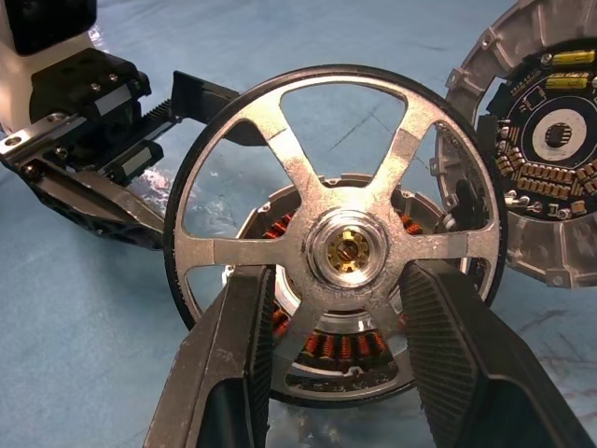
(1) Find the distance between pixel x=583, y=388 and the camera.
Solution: approximately 0.137 meters
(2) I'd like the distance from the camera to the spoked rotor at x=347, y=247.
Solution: approximately 0.088 meters
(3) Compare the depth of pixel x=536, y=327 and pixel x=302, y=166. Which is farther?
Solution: pixel x=536, y=327
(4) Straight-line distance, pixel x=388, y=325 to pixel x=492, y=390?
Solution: approximately 0.034 meters
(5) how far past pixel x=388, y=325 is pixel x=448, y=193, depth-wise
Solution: approximately 0.057 meters
